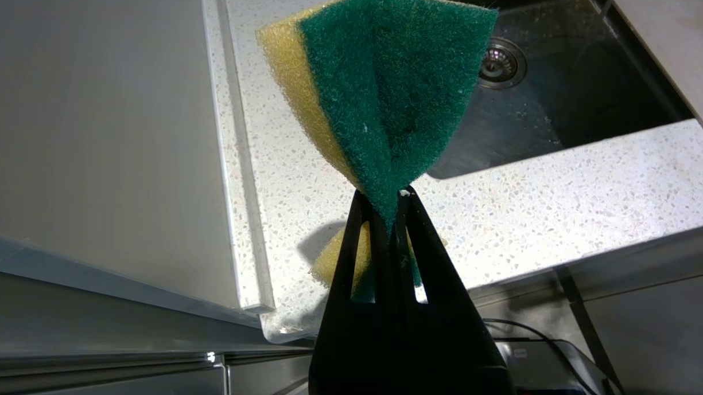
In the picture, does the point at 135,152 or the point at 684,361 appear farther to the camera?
the point at 684,361

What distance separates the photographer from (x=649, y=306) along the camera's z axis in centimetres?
76.2

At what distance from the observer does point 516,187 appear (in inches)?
13.05

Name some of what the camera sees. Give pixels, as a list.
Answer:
- green-and-yellow sponge (383, 90)

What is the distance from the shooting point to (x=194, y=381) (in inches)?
10.40

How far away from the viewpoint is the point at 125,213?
0.165m

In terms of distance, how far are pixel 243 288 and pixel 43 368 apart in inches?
4.90

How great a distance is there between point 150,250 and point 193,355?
0.123 meters

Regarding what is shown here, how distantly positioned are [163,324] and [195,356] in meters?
0.074

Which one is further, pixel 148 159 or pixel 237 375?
pixel 237 375

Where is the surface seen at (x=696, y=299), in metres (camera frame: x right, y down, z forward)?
(0.622, 0.184, 0.652)

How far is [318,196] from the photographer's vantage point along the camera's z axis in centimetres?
33.9

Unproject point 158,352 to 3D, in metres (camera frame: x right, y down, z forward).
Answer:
(-0.114, 0.092, 0.216)

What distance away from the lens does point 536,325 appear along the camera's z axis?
1.045m

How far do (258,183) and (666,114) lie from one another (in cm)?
41.7

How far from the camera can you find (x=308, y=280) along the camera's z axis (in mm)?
308

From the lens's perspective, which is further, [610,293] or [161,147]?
[610,293]

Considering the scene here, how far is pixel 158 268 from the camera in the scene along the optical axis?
177mm
